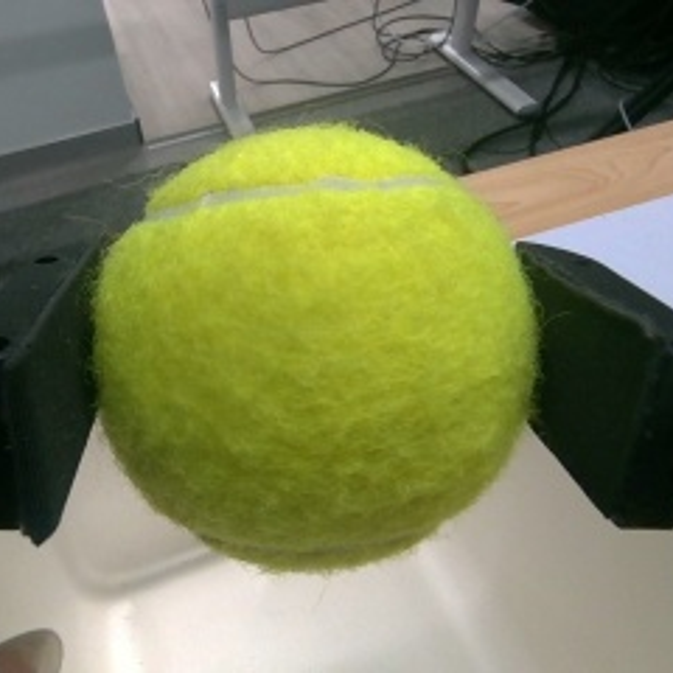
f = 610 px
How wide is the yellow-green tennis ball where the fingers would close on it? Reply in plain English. My estimate is 0.067 metres.
